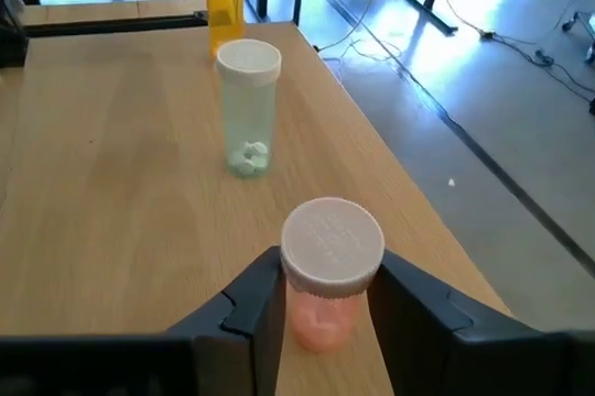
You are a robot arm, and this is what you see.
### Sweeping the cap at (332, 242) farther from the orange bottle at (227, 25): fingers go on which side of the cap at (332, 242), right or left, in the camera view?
left

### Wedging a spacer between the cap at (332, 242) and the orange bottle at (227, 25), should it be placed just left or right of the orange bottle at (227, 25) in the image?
right

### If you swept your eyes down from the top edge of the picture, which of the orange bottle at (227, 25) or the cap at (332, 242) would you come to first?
the orange bottle

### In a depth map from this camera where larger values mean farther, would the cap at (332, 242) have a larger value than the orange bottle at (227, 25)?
no

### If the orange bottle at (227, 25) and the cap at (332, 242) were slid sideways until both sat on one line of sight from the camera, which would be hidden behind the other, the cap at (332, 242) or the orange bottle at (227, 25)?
the orange bottle

